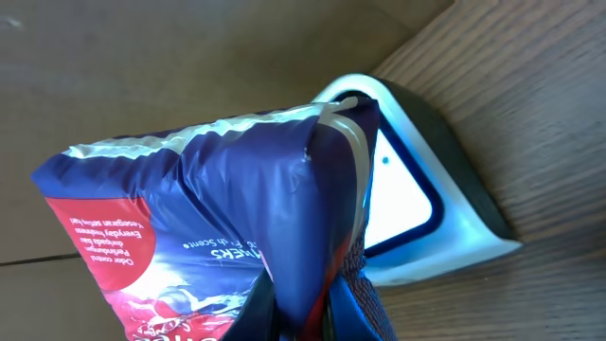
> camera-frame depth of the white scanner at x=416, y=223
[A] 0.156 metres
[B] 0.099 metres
A
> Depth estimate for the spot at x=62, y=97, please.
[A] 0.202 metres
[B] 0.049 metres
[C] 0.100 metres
A
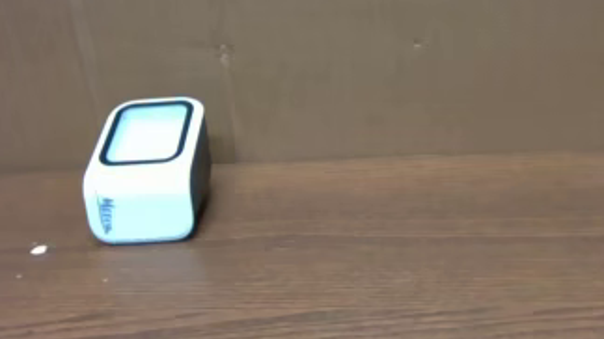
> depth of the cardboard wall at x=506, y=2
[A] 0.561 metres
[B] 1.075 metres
A
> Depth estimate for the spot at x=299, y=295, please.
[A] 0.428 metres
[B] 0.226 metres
A
